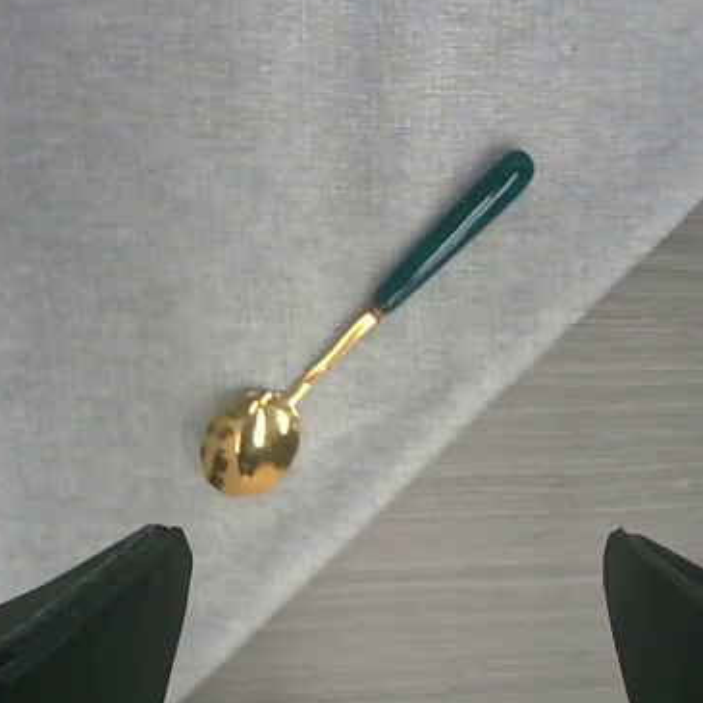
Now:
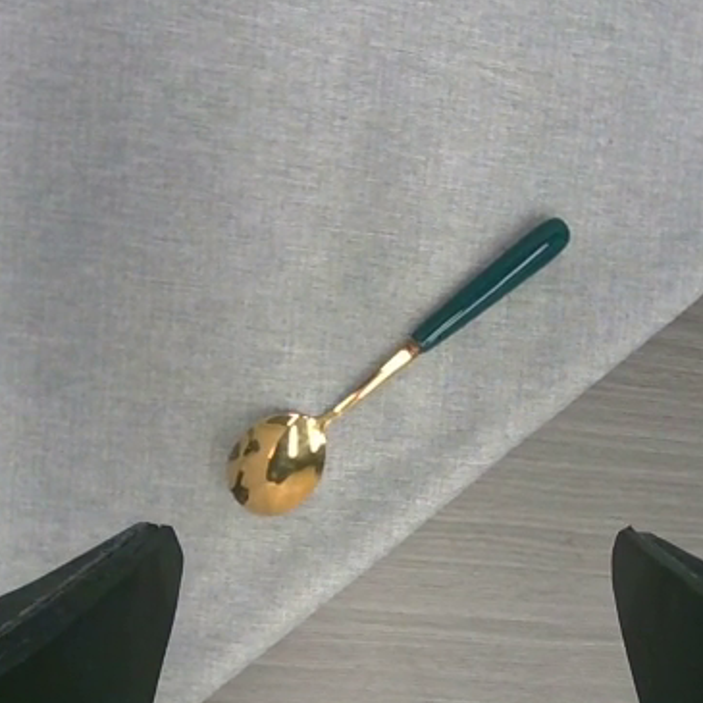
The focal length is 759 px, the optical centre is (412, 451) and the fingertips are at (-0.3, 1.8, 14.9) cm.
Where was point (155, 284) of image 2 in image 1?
[96, 274]
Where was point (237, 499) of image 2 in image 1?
[215, 486]
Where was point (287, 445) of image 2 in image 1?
[254, 435]
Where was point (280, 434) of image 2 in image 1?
[246, 423]
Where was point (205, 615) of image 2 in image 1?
[202, 594]
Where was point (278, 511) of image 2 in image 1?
[258, 489]
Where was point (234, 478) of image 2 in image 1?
[210, 463]
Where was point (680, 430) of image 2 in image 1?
[670, 359]
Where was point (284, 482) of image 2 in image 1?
[255, 472]
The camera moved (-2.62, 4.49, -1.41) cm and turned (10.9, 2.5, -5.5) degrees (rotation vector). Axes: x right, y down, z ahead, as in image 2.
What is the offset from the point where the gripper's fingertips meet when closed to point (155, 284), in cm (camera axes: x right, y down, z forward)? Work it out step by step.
Match in image 1: (96, 274)
Lens distortion: small
Without the rotation = (96, 274) rotated by (-10.9, -2.5, 5.5) degrees = (78, 389)
Shift in y = 389 − 284 = 105 px
Pixels from centre = 389 − 451 = -62 px
Depth = (focal length × move down − pixels from centre × move ahead) / shift = (759 × 4.49 − (-62) × (-1.41)) / 105 = (3407.91 − 87.42) / 105 = 3320.49 / 105 = 31.6 cm
Right of the camera = (x − centre x) × depth / focal length = (155 − 412) × 31.6 / 759 = -10.7 cm
Down from the camera = (y − centre y) × depth / focal length = (284 − 451) × 31.6 / 759 = -7.0 cm
Offset = (right, down, depth) − fingertips = (-10.7, -7.0, 31.6) − (-0.3, 1.8, 14.9) = (-10.4, -8.8, 16.7) cm
Between the fingers? no
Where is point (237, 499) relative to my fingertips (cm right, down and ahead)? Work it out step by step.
Match in image 1: (215, 486)
Lens distortion: small
Without the rotation = (215, 486) rotated by (-10.9, -2.5, 5.5) degrees = (164, 613)
Shift in y = 613 − 499 = 114 px
Pixels from centre = 613 − 451 = 162 px
Depth = (focal length × move down − pixels from centre × move ahead) / shift = (759 × 4.49 − 162 × (-1.41)) / 114 = (3407.91 − (-228.42)) / 114 = 3636.33 / 114 = 31.9 cm
Right of the camera = (x − centre x) × depth / focal length = (237 − 412) × 31.9 / 759 = -7.4 cm
Down from the camera = (y − centre y) × depth / focal length = (499 − 451) × 31.9 / 759 = 2.0 cm
Offset = (right, down, depth) − fingertips = (-7.4, 2.0, 31.9) − (-0.3, 1.8, 14.9) = (-7.1, 0.2, 17.0) cm
Between the fingers? no
